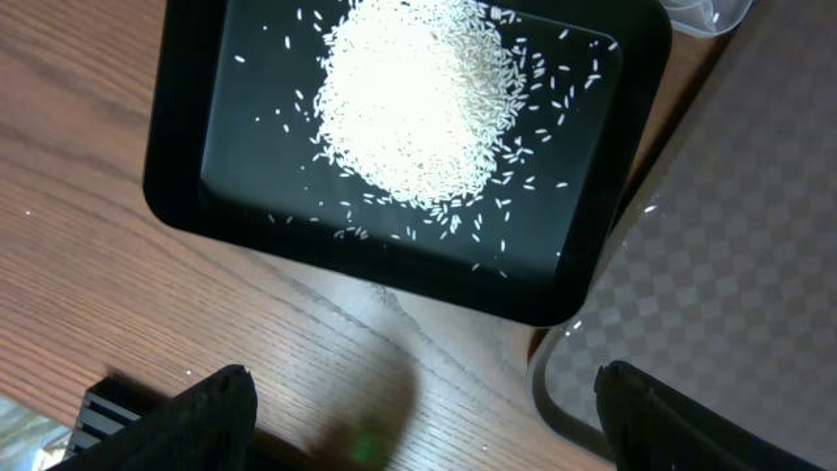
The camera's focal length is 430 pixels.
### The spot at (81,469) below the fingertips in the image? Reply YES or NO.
YES.

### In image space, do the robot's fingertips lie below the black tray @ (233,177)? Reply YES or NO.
YES.

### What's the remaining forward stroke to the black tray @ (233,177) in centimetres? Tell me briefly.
About 20.4 cm along the axis.

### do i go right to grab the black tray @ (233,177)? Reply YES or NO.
NO

